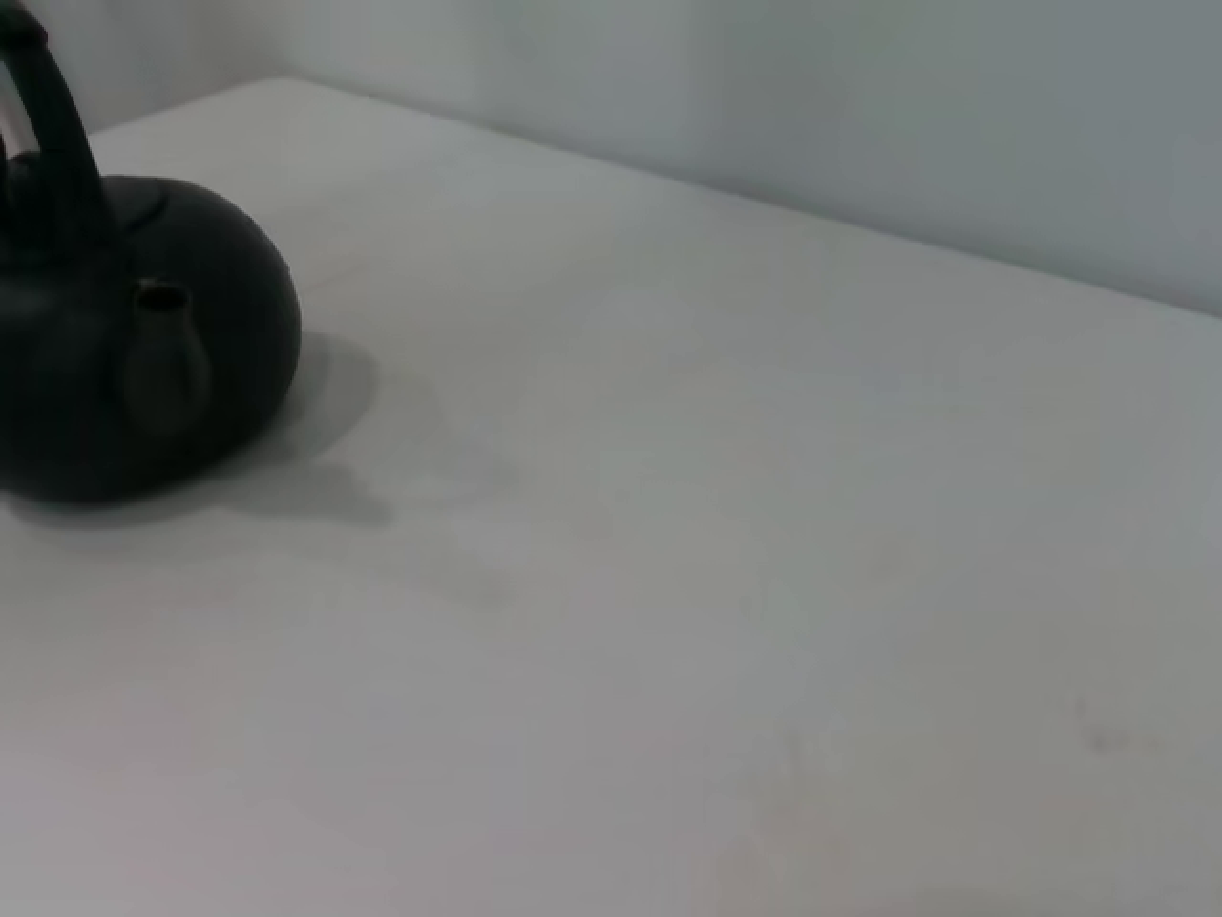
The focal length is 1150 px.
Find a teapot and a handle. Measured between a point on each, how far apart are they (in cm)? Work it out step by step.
Teapot: at (149, 314), depth ≈ 31.0 cm
Handle: at (65, 157), depth ≈ 34.2 cm
Offset in the image plane ≈ 6.2 cm
Depth offset = 34.2 - 31.0 = 3.2 cm
Distance = √(offset in the image plane² + depth offset²) = √(6.2² + 3.2²) = 7.0 cm
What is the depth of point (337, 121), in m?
0.724
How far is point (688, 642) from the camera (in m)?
0.304
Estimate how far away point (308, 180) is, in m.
0.643
